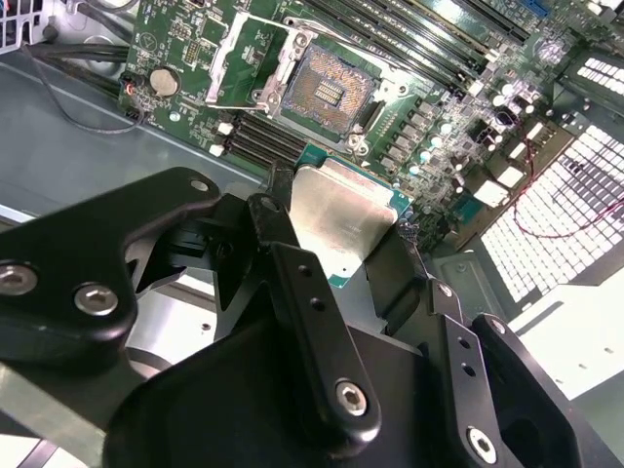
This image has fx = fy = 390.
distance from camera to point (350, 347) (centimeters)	7
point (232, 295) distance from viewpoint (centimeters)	10
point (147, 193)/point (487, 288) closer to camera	point (147, 193)
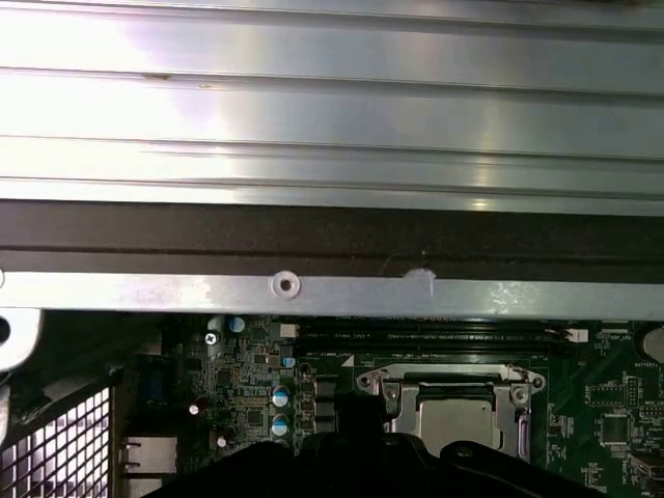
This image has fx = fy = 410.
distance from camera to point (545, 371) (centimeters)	22
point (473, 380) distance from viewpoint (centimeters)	22
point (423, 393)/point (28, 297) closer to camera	point (28, 297)
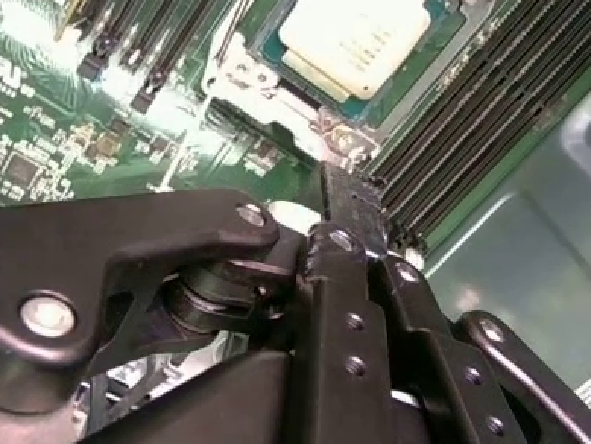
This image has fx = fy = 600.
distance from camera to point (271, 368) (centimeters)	9
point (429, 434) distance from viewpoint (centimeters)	9
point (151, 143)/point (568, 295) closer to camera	point (568, 295)
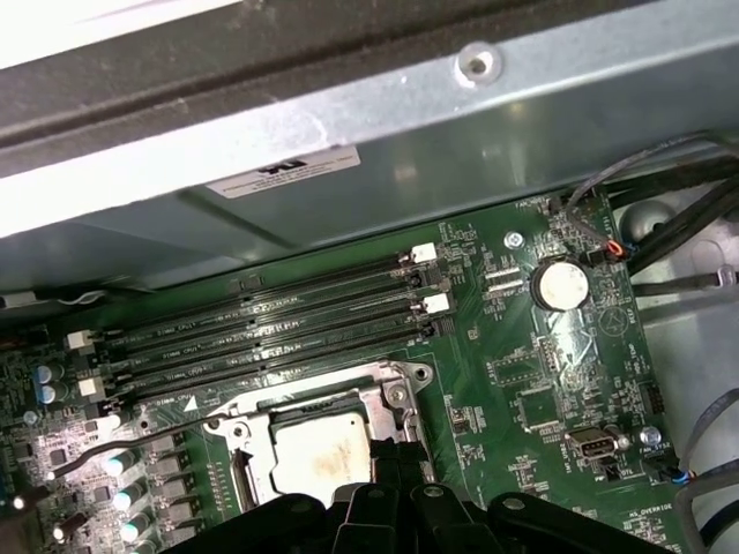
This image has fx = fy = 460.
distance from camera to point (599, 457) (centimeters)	18
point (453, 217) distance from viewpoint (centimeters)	20
